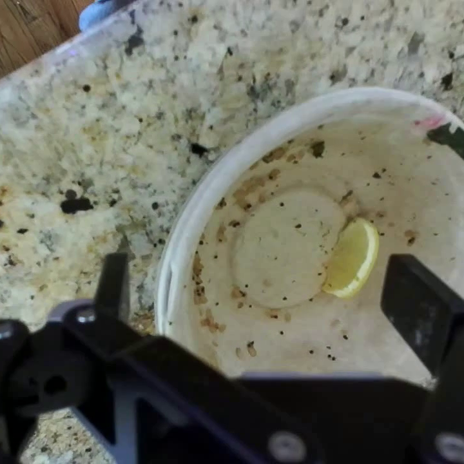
Q: To land on the bowl seen at [369, 155], should the lemon wedge move up or down on screen?
A: up
Q: Hey, can you tell me if the lemon wedge is wider than 10 millimetres?
A: yes
Q: which direction does the lemon wedge have to move sideways to be centered in the pic?
A: left
